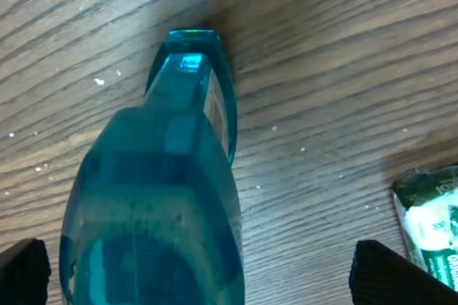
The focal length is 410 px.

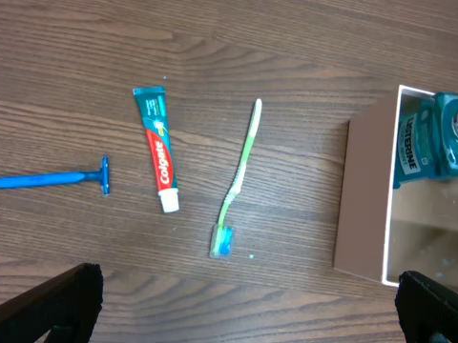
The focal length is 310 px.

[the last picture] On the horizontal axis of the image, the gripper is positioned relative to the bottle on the left.
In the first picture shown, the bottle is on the left.
